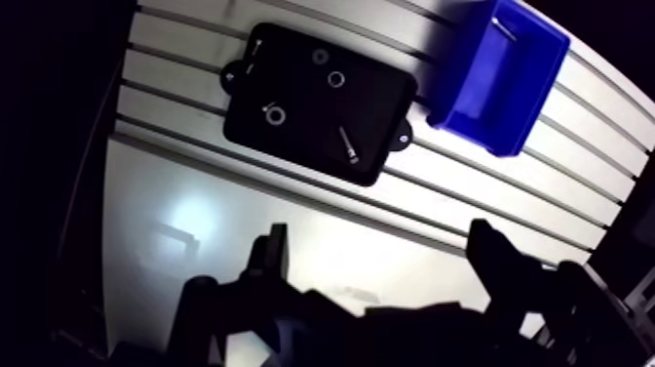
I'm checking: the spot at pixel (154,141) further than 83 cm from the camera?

no

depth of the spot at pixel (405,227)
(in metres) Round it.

0.51 m

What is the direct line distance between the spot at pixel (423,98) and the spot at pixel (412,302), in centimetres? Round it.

32 cm

